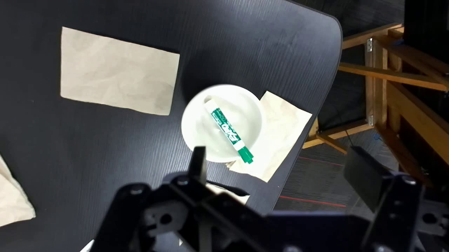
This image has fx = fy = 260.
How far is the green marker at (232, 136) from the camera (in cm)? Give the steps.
Physical span: about 12.4 cm
Edge pixels: (207, 101), (251, 162)
Span in pixels = sqrt((251 - 207)^2 + (162 - 101)^2) = 75 px
Distance = focal length * physical span / span in pixels = 260 * 12.4 / 75 = 43.0 cm
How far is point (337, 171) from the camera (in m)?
1.81
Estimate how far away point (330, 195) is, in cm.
189.2
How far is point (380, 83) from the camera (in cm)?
142.7
